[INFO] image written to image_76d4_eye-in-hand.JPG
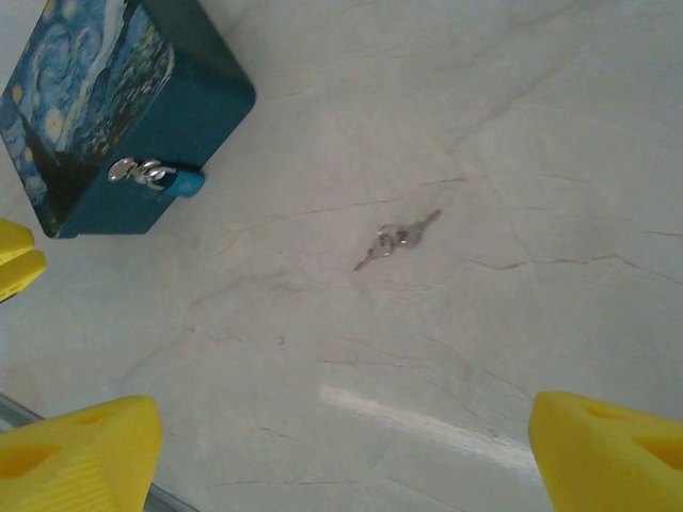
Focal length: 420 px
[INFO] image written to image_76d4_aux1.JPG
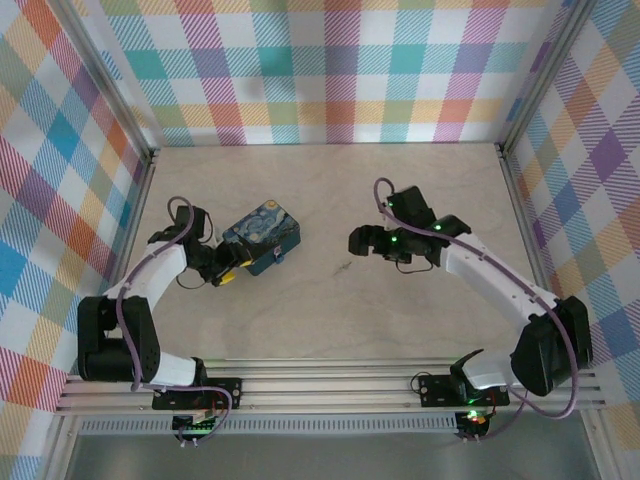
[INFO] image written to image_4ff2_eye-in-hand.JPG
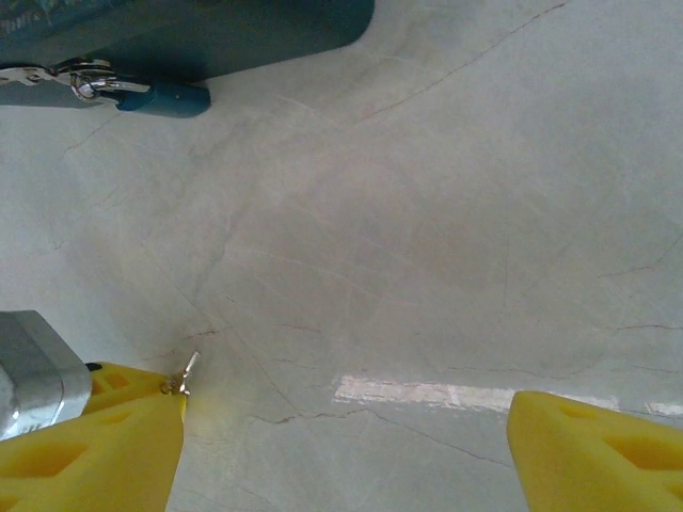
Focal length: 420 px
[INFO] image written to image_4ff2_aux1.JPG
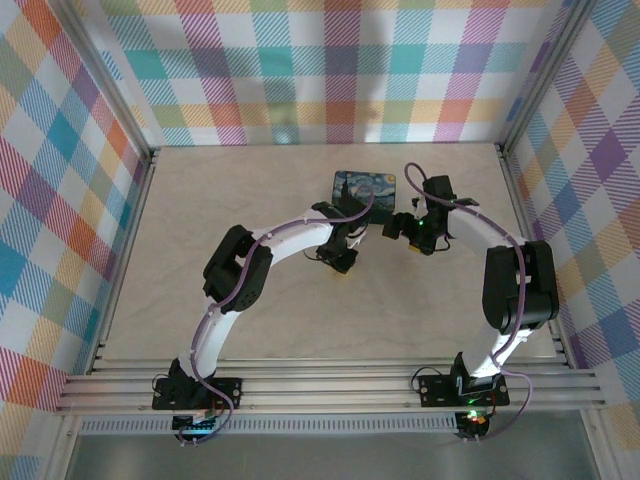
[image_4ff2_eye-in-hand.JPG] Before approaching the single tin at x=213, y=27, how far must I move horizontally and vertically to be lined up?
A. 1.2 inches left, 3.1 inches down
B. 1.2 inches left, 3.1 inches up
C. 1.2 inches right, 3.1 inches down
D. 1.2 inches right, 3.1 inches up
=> B.
